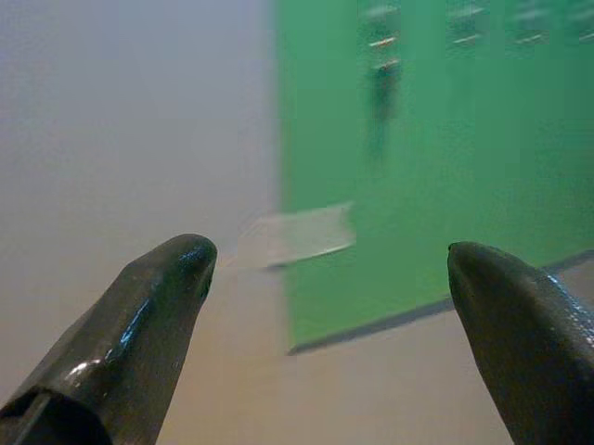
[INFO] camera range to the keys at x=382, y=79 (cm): 31
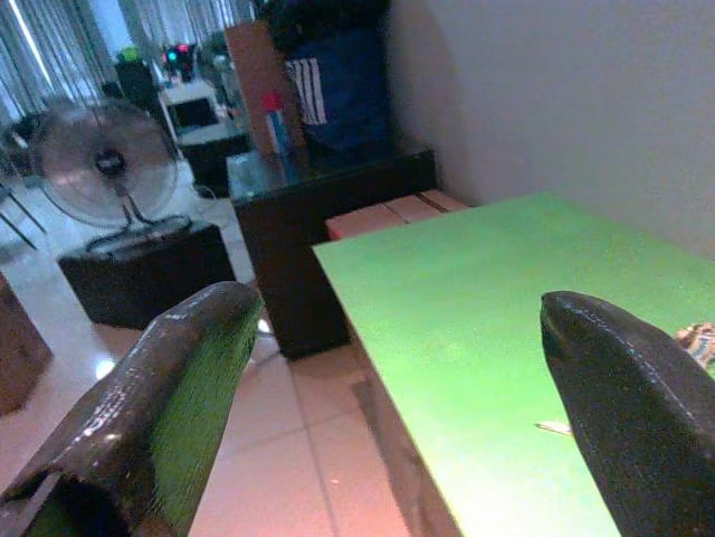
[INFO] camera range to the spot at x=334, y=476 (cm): 97
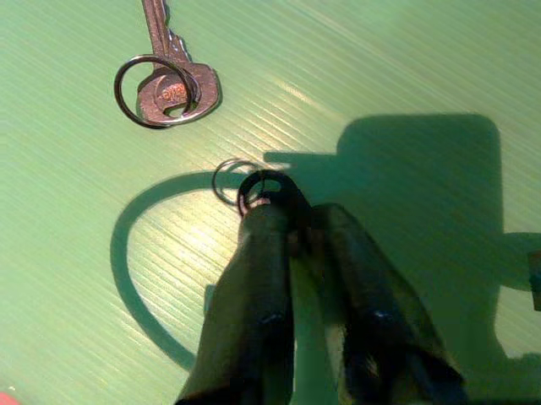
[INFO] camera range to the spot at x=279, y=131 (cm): 12
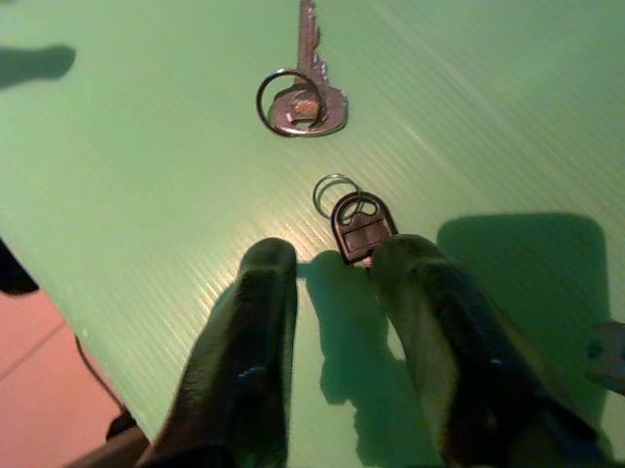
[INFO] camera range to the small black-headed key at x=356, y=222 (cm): 14
